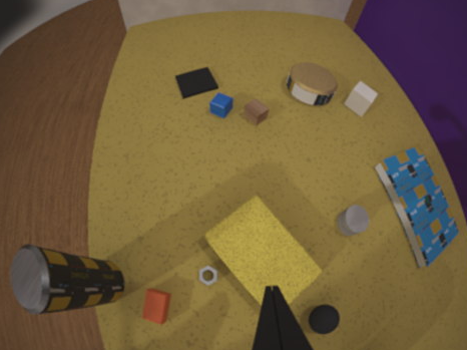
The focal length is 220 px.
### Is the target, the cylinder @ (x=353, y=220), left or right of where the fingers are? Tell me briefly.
My answer: right.

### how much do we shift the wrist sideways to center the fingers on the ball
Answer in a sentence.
My estimate is 61 millimeters right.

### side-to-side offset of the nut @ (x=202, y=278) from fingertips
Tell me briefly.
From here, 67 millimeters left.

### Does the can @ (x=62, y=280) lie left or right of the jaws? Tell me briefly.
Going by the photo, left.

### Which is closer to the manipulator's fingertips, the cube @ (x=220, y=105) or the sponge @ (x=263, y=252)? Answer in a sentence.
The sponge is nearest.

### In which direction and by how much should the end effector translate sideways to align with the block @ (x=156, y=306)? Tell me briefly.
Roughly 114 millimeters left.

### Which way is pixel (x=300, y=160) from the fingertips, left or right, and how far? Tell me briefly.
Should be 52 millimeters right.

